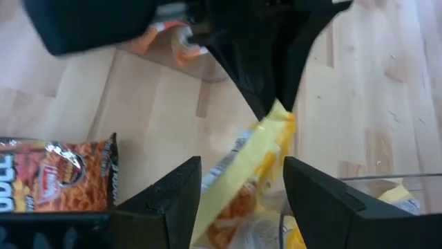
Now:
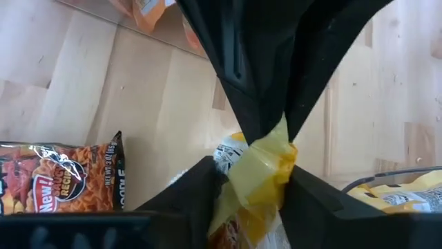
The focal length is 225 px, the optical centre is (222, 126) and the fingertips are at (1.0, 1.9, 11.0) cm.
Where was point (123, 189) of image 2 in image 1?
[116, 182]
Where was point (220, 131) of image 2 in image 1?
[202, 136]
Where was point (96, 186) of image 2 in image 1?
[93, 175]
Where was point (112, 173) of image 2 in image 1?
[107, 167]
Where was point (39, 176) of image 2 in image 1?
[45, 165]
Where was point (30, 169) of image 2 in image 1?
[38, 160]
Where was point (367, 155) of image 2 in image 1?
[332, 158]
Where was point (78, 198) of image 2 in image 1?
[78, 185]
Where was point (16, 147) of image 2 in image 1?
[27, 142]
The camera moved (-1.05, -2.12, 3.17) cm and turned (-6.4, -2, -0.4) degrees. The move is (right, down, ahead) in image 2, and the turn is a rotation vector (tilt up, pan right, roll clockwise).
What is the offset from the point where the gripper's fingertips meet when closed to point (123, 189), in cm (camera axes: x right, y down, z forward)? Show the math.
Same point in image 1: (116, 182)
Lens distortion: small
Without the rotation = (116, 182) rotated by (6.4, 2, 0.4) degrees = (127, 155)
Shift in y = 155 - 189 = -34 px
Pixels from centre = 155 - 126 = 29 px
Depth = (focal length · move down - pixels from centre · move ahead) / shift = (225 · (-2.12) - 29 · 3.17) / (-34) = (-477 - 91.93) / (-34) = -568.93 / (-34) = 16.7 cm
Right of the camera = (x - centre x) · depth / focal length = (123 - 222) · 16.7 / 225 = -7.3 cm
Down from the camera = (y - centre y) · depth / focal length = (189 - 126) · 16.7 / 225 = 4.7 cm
Offset = (right, down, depth) - fingertips = (-7.3, 4.7, 16.7) - (1.0, 1.9, 11.0) = (-8.3, 2.8, 5.7) cm
Between the fingers? no
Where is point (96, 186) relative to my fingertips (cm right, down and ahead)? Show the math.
Same point in image 1: (93, 175)
Lens distortion: small
Without the rotation = (93, 175) rotated by (6.4, 2, 0.4) degrees = (105, 148)
Shift in y = 148 - 186 = -38 px
Pixels from centre = 148 - 126 = 22 px
Depth = (focal length · move down - pixels from centre · move ahead) / shift = (225 · (-2.12) - 22 · 3.17) / (-38) = (-477 - 69.74) / (-38) = -546.74 / (-38) = 14.4 cm
Right of the camera = (x - centre x) · depth / focal length = (96 - 222) · 14.4 / 225 = -8.1 cm
Down from the camera = (y - centre y) · depth / focal length = (186 - 126) · 14.4 / 225 = 3.8 cm
Offset = (right, down, depth) - fingertips = (-8.1, 3.8, 14.4) - (1.0, 1.9, 11.0) = (-9.1, 1.9, 3.4) cm
Between the fingers? no
